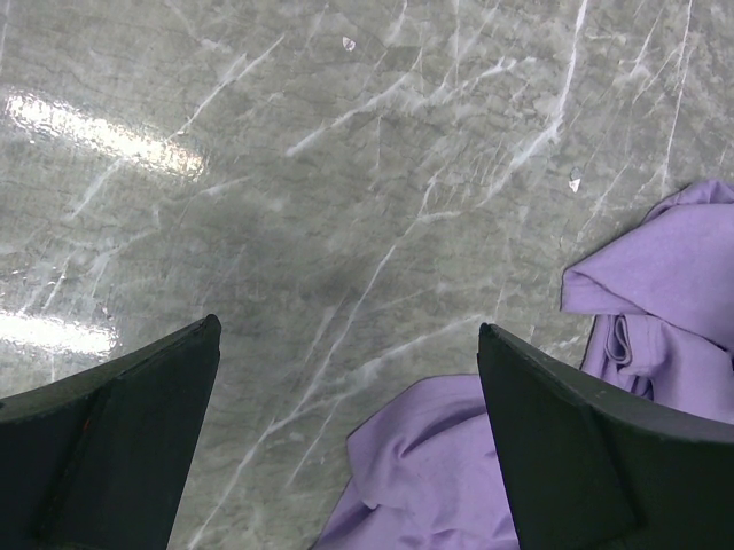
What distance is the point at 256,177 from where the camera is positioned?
22.5 cm

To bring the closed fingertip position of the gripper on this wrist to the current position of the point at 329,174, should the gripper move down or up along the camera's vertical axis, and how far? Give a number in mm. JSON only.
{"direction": "up", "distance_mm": 73}

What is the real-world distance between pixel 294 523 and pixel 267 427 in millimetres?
65

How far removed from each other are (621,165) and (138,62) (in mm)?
307

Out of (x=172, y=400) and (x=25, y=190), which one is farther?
(x=25, y=190)

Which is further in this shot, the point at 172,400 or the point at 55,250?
the point at 55,250

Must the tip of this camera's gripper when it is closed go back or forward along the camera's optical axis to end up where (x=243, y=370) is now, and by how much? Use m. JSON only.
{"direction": "forward", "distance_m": 0.088}

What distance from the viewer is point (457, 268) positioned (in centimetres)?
27.8

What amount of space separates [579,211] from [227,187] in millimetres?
233

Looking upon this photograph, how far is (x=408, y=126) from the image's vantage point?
0.826 feet

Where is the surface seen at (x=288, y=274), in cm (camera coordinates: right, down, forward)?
(-4.1, -0.2, 23.9)

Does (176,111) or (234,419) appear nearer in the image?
(176,111)

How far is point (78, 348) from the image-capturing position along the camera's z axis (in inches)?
8.15

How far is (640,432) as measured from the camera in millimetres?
61

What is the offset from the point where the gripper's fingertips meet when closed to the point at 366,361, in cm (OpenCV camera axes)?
(0.6, 3.1, 11.5)

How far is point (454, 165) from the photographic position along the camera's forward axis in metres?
0.266

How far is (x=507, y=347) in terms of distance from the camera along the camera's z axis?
0.391 ft

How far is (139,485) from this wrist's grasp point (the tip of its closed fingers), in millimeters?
73

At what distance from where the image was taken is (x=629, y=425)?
0.214 ft

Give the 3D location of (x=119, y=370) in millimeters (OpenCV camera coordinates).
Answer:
(-53, 20, 97)

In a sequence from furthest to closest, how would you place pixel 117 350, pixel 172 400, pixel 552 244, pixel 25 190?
pixel 552 244, pixel 117 350, pixel 25 190, pixel 172 400

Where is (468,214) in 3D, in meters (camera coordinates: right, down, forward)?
(0.063, -0.039, 0.275)

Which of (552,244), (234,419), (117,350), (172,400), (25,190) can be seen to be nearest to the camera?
(172,400)

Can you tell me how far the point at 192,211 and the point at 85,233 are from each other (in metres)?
0.047

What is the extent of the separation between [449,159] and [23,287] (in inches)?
8.80

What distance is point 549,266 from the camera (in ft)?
1.003

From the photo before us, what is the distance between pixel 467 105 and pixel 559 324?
0.539 ft
